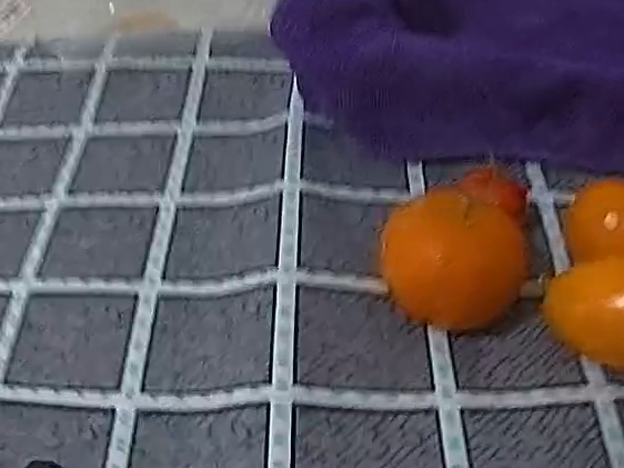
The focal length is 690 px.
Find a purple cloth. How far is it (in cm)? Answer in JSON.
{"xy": [492, 27], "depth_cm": 30.2}
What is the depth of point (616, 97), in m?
0.22
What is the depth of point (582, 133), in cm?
22.7
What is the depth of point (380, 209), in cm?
22.1
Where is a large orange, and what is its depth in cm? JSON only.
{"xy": [449, 252], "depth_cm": 17.6}
